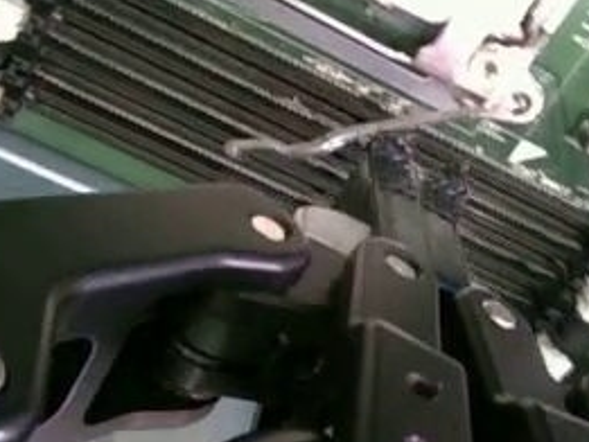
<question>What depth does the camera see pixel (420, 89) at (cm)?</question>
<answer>19.7</answer>
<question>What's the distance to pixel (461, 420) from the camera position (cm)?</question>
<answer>8.9</answer>
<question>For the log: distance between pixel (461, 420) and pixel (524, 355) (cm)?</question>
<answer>3.0</answer>
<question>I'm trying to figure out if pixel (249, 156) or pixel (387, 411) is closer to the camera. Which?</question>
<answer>pixel (387, 411)</answer>
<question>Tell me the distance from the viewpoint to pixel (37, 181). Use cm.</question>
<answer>20.6</answer>
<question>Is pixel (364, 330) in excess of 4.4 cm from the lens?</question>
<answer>Yes</answer>
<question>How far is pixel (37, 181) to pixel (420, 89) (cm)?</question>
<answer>8.9</answer>
